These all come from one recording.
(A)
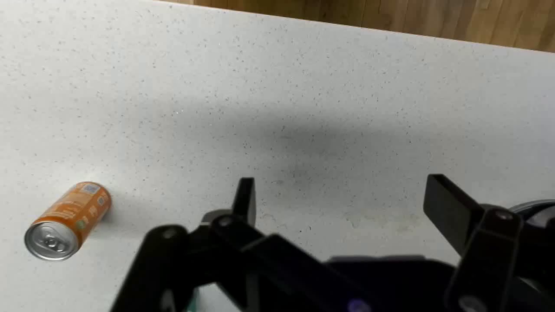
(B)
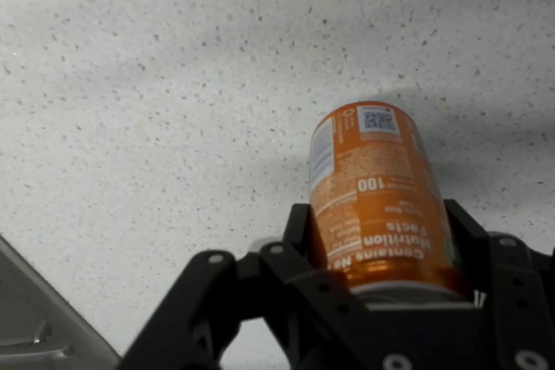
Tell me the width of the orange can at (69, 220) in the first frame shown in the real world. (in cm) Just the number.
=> 5.7
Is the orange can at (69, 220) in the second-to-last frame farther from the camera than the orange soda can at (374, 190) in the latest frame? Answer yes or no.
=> Yes
